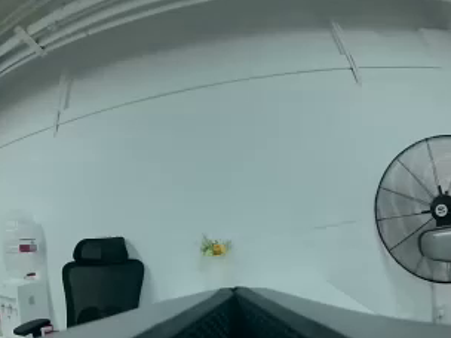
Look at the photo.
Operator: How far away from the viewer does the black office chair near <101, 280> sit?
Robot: 47.2 inches.
